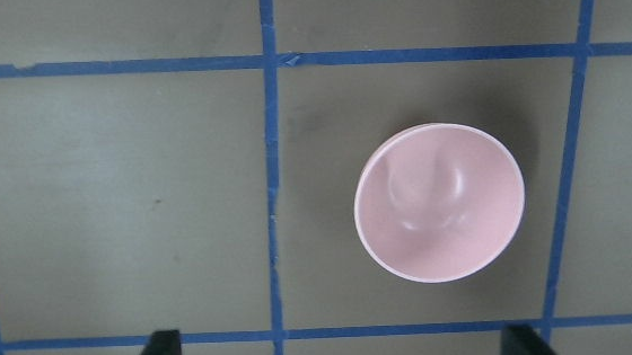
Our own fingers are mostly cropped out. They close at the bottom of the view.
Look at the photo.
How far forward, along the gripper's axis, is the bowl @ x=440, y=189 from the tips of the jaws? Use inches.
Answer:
10.4
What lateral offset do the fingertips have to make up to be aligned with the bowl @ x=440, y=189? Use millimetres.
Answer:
right: 100
